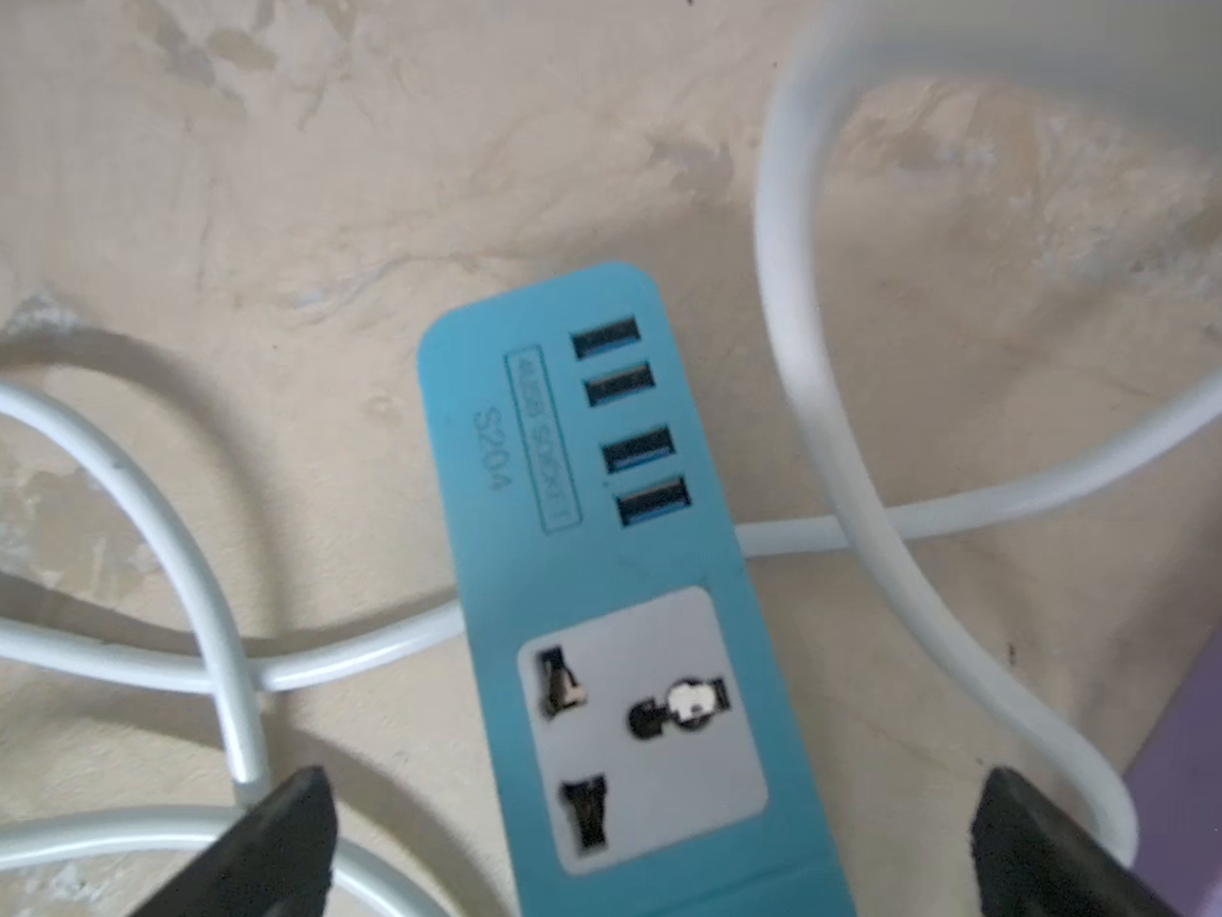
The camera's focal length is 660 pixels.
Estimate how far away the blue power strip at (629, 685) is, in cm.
10.1
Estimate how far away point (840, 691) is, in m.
0.149
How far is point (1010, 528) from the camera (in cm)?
15.3
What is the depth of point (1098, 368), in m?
0.158
